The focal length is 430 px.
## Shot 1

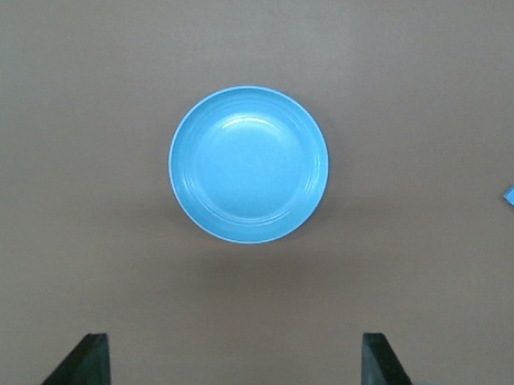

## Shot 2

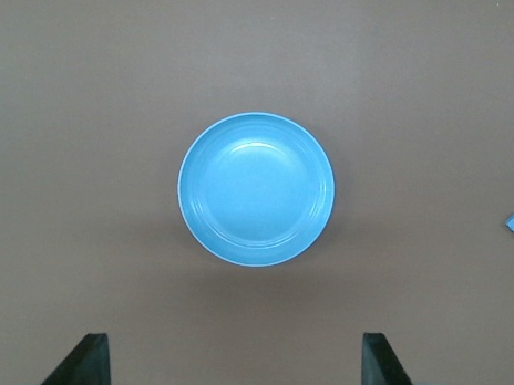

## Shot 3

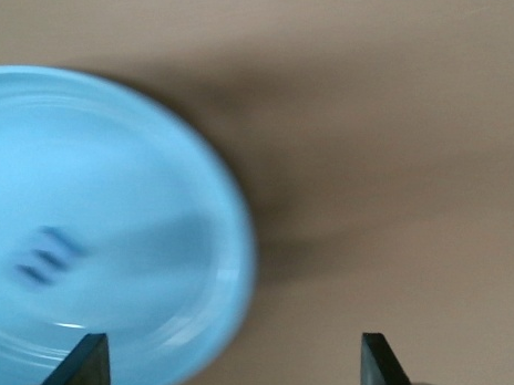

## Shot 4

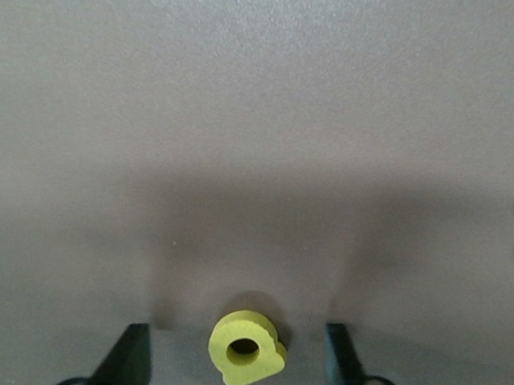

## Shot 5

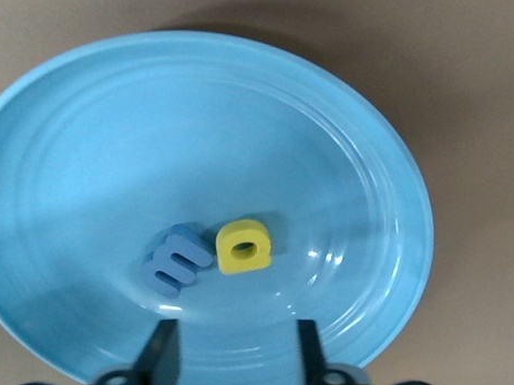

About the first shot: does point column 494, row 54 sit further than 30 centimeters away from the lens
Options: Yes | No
Yes
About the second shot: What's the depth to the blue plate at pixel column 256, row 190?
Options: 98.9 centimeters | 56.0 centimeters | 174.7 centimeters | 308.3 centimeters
56.0 centimeters
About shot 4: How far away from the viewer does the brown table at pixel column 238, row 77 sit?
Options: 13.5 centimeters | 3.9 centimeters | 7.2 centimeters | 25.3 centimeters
13.5 centimeters
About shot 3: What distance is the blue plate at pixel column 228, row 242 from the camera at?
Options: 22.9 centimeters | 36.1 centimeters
22.9 centimeters
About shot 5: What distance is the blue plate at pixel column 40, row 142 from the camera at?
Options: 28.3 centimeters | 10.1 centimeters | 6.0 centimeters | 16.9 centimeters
16.9 centimeters
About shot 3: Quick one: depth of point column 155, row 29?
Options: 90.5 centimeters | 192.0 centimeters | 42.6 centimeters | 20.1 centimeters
20.1 centimeters
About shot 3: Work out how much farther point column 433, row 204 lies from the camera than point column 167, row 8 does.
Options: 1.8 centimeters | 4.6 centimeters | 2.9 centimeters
4.6 centimeters
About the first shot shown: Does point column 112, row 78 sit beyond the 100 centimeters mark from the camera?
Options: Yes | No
No
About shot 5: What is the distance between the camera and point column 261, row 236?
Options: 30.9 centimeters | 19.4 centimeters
19.4 centimeters
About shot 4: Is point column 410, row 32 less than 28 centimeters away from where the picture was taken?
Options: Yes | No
Yes
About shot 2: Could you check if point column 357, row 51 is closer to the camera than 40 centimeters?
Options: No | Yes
No
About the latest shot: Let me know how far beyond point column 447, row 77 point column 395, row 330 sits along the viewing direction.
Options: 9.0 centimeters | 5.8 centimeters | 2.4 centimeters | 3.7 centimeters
3.7 centimeters
